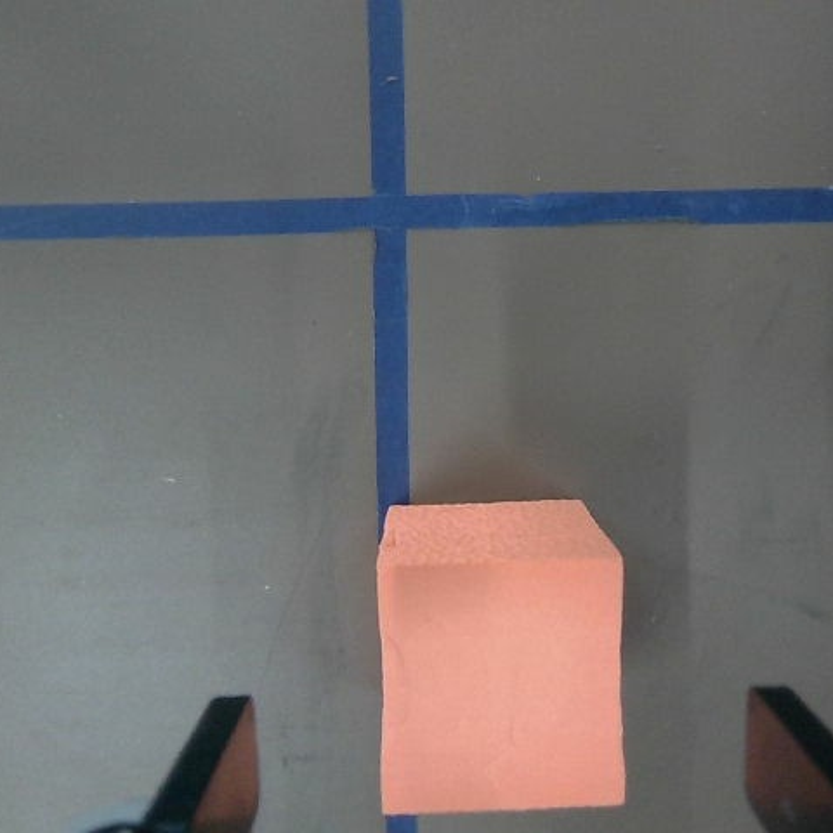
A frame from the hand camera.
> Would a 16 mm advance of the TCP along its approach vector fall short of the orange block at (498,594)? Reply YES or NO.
YES
